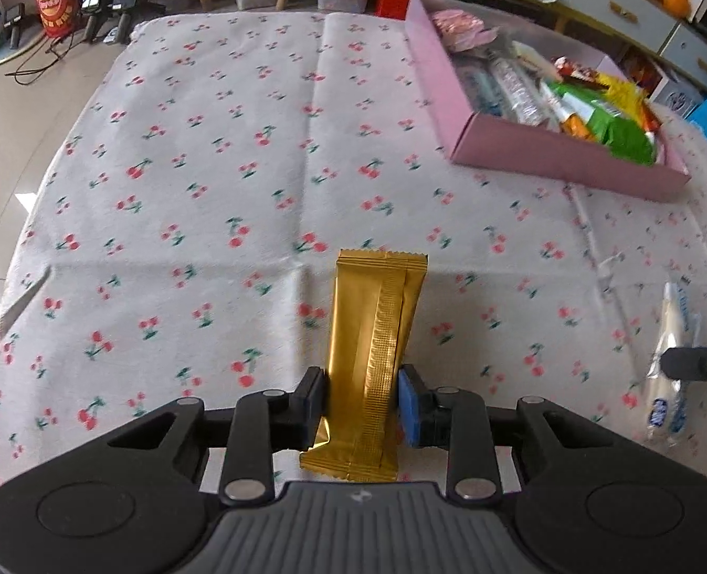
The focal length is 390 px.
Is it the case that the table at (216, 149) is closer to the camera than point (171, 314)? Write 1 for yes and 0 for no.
0

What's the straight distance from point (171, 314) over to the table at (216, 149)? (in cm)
It comes to 11.3 centimetres.

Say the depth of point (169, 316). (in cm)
The camera is 17.9 centimetres from point (169, 316).

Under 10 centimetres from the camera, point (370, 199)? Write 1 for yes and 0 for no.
0

